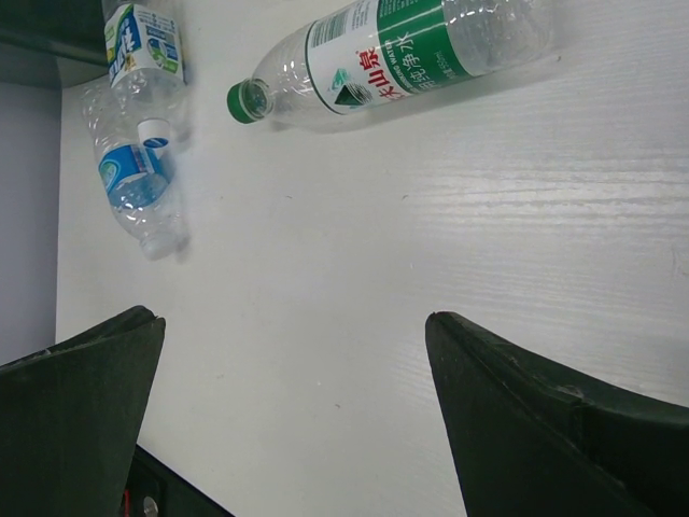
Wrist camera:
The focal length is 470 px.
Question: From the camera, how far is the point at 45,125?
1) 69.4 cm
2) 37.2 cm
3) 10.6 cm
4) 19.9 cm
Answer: 1

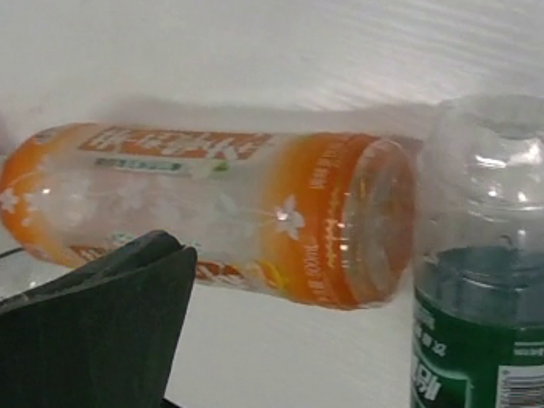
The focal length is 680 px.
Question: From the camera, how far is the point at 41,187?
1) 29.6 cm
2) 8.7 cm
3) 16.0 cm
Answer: 1

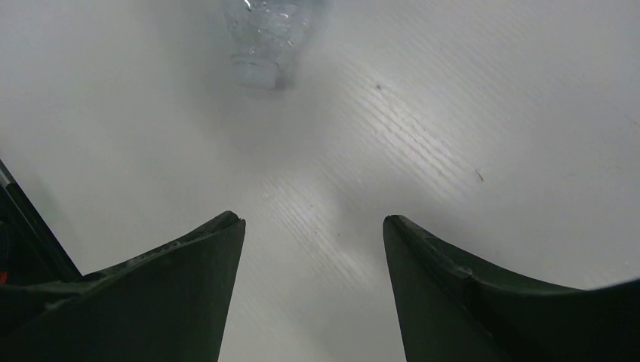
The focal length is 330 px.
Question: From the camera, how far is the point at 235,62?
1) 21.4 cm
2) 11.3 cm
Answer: 1

